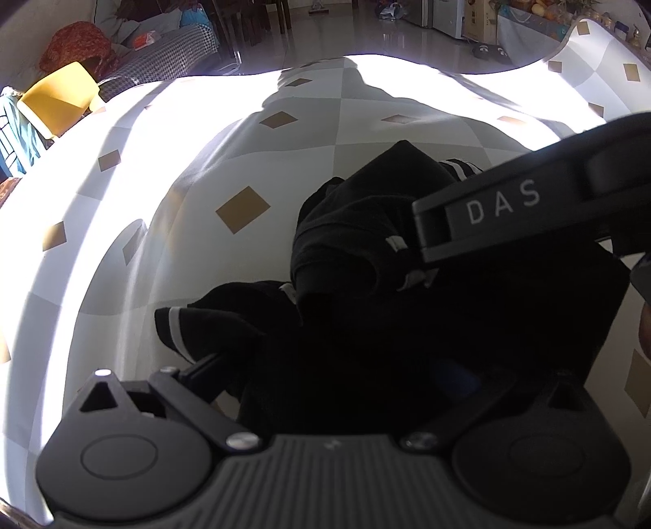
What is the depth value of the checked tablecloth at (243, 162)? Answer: 32 cm
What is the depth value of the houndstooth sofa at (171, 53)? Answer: 100 cm
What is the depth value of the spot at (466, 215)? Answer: 7 cm
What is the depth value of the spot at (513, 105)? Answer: 45 cm
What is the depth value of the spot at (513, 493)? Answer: 4 cm
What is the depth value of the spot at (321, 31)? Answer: 212 cm
